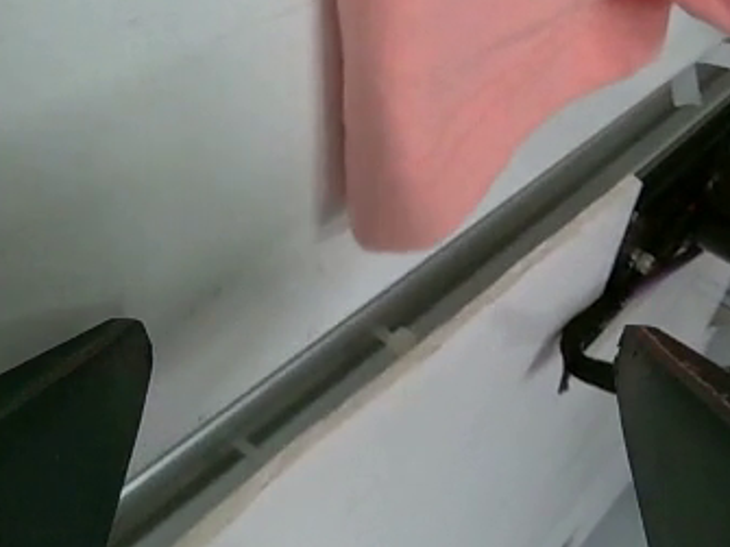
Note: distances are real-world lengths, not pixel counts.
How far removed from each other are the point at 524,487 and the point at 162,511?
329 mm

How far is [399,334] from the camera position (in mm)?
256

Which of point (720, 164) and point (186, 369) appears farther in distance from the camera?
point (720, 164)

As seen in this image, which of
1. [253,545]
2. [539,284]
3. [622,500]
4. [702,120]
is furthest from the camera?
[622,500]

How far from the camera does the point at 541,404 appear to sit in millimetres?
418

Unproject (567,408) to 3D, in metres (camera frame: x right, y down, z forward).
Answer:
(0.113, 0.075, 0.473)

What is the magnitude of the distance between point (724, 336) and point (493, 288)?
2.032 feet

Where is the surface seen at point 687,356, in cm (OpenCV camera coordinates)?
(4.6, 1.2, 12.1)

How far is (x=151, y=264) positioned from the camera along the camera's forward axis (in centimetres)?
15.4

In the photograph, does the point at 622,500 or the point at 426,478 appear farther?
the point at 622,500

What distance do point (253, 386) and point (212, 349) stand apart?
0.116ft

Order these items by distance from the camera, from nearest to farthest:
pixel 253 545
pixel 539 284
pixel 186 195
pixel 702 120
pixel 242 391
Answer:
pixel 186 195, pixel 242 391, pixel 253 545, pixel 539 284, pixel 702 120

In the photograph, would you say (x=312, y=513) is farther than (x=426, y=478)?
No

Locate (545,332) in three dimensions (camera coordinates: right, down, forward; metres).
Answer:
(0.075, 0.024, 0.353)

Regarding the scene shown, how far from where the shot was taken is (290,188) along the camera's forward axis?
17.4 centimetres

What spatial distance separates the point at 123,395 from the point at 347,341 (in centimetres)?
10.5

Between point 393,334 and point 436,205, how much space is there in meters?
0.080

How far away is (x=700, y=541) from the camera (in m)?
0.105

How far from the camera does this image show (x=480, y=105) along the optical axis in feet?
0.604

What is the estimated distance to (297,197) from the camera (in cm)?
17.8

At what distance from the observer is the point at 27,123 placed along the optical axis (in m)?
0.119

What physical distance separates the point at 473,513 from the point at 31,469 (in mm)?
348

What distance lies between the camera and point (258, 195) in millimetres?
167
